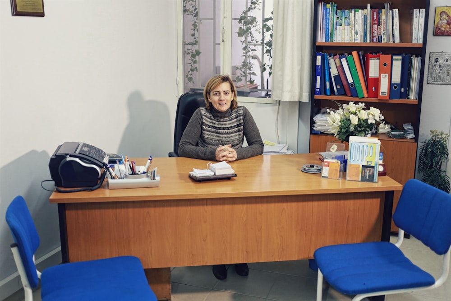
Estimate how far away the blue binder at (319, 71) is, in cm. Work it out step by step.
Edges: (319, 52), (318, 95)
True size ≈ 35.8 cm
Size in pixels = √((319 - 318)² + (95 - 52)²) = 43 px
Focal length ≈ 430 px
Distance from the camera = focal length × true size / size in pixels = 430 × 35.8 / 43 = 358.0 cm
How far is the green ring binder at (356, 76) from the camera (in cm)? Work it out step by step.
Edges: (349, 55), (361, 98)
True size ≈ 36.5 cm
Size in pixels = √((361 - 349)² + (98 - 55)²) = 45 px
Distance from the camera = focal length × true size / size in pixels = 430 × 36.5 / 45 = 348.8 cm
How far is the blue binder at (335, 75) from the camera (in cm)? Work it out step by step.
Edges: (329, 54), (341, 95)
True size ≈ 35.2 cm
Size in pixels = √((341 - 329)² + (95 - 54)²) = 43 px
Distance from the camera = focal length × true size / size in pixels = 430 × 35.2 / 43 = 352.0 cm
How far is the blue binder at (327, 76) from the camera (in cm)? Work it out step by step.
Edges: (325, 53), (327, 95)
True size ≈ 35.5 cm
Size in pixels = √((327 - 325)² + (95 - 53)²) = 42 px
Distance from the camera = focal length × true size / size in pixels = 430 × 35.5 / 42 = 363.5 cm
